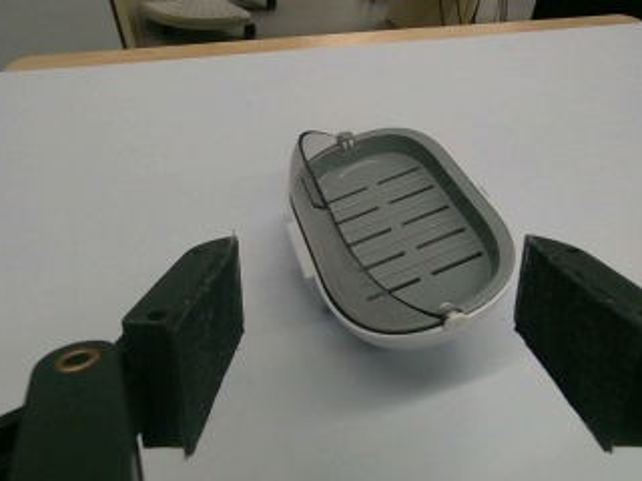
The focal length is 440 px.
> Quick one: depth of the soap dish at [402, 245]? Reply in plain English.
The distance between the lens and the soap dish at [402, 245] is 21.0 cm.
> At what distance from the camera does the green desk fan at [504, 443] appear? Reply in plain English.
I can't tell, because I don't see any green desk fan.
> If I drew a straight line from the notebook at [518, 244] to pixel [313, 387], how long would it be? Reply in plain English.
The camera can't see the notebook from here.
